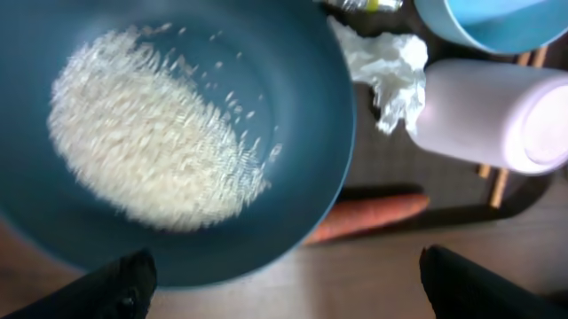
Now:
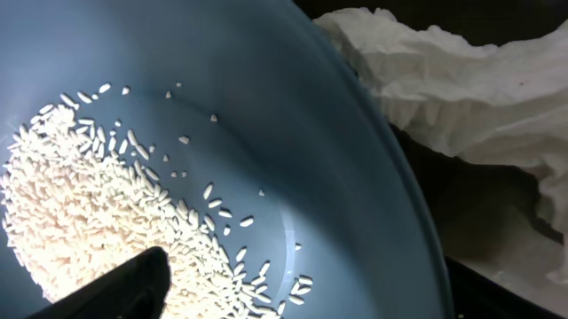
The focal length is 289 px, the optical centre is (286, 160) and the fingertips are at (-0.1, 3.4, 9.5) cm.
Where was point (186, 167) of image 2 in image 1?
[218, 80]
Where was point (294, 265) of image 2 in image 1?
[274, 139]
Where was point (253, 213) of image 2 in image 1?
[255, 109]
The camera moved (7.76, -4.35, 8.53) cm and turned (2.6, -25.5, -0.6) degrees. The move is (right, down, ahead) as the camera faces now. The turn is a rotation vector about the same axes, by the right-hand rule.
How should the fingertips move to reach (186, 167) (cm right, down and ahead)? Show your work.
Match in image 1: (218, 80)
Lens distortion: small
With the camera's turn undone = (218, 80) rotated by (-2.6, 25.5, 0.6) degrees = (350, 94)
Parallax in x = 350 - 186 = 164 px
Pixels from centre = 350 - 286 = 64 px
Depth = (focal length × move right - pixels from centre × move ahead) / parallax = (289 × 7.76 - 64 × 8.53) / 164 = (2242.64 - 545.92) / 164 = 1696.72 / 164 = 10.3 cm
Right of the camera = (x - centre x) × depth / focal length = (186 - 286) × 10.3 / 289 = -3.6 cm
Down from the camera = (y - centre y) × depth / focal length = (167 - 160) × 10.3 / 289 = 0.2 cm
Offset = (right, down, depth) - fingertips = (-3.6, 0.2, 10.3) - (-0.1, 3.4, 9.5) = (-3.5, -3.2, 0.8) cm
Between the fingers? no
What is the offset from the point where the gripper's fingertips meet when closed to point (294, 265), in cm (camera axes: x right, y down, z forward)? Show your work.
Match in image 1: (274, 139)
Lens distortion: small
With the camera's turn undone = (274, 139) rotated by (-2.6, 25.5, 0.6) degrees = (409, 152)
Parallax in x = 409 - 294 = 115 px
Pixels from centre = 409 - 286 = 123 px
Depth = (focal length × move right - pixels from centre × move ahead) / parallax = (289 × 7.76 - 123 × 8.53) / 115 = (2242.64 - 1049.19) / 115 = 1193.45 / 115 = 10.4 cm
Right of the camera = (x - centre x) × depth / focal length = (294 - 286) × 10.4 / 289 = 0.3 cm
Down from the camera = (y - centre y) × depth / focal length = (265 - 160) × 10.4 / 289 = 3.8 cm
Offset = (right, down, depth) - fingertips = (0.3, 3.8, 10.4) - (-0.1, 3.4, 9.5) = (0.4, 0.4, 0.9) cm
Between the fingers? maybe
